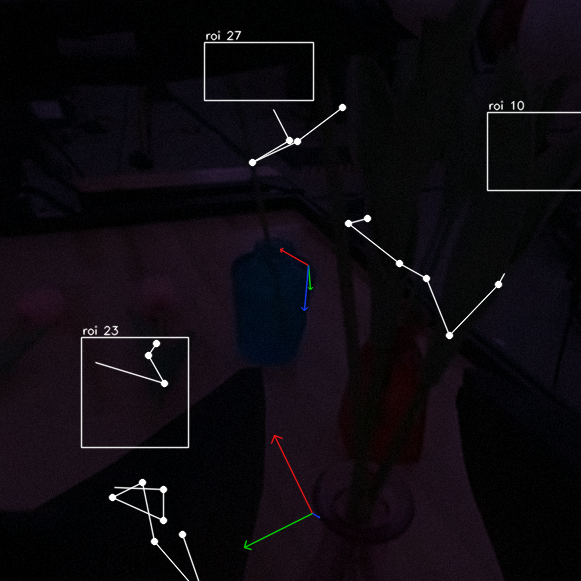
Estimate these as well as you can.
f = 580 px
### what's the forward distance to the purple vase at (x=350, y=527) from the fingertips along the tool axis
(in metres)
0.055m

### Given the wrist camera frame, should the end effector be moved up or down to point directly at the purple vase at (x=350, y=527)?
down

